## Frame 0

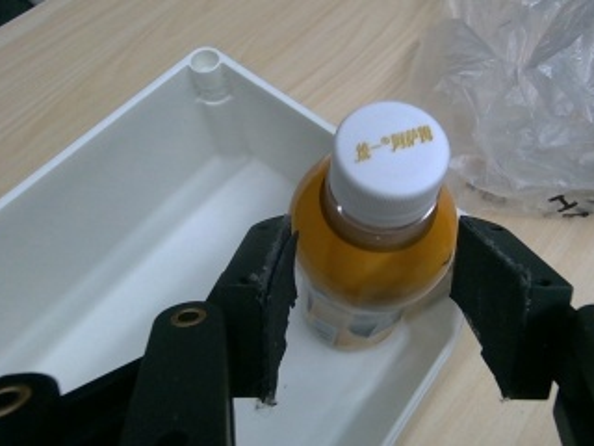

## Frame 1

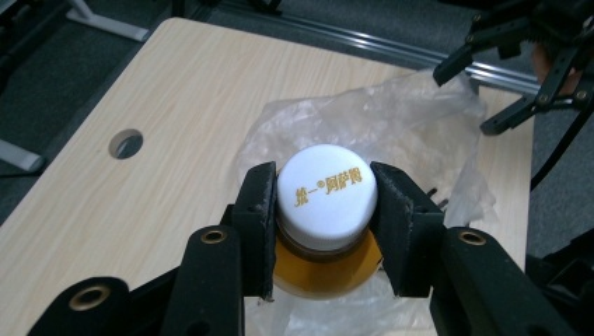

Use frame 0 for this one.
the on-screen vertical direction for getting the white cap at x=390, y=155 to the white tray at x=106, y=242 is down
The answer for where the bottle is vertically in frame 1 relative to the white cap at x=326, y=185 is down.
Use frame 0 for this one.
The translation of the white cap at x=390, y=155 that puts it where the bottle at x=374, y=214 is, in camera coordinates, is 0.1 in to the left, 0.6 in down and 0.2 in forward.
